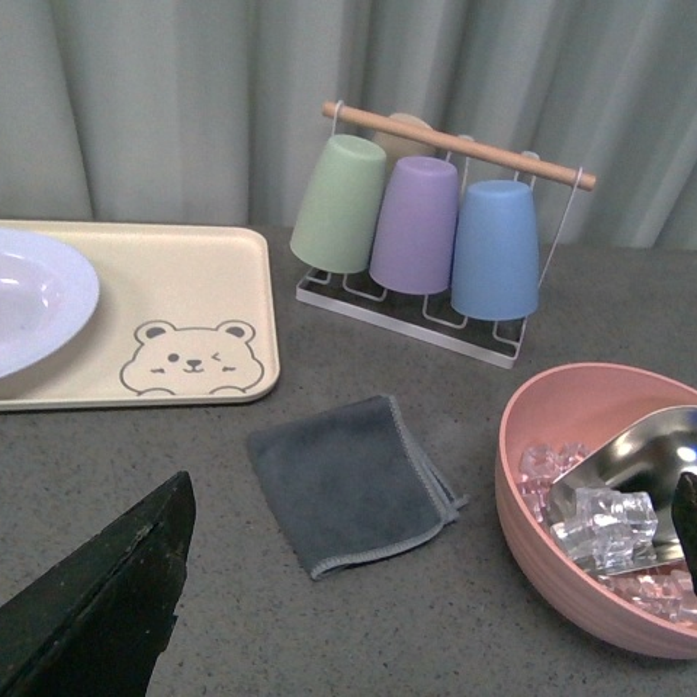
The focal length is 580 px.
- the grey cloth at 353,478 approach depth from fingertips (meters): 0.24
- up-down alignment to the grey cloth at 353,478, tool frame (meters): 0.22 down
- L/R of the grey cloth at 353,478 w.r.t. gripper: left
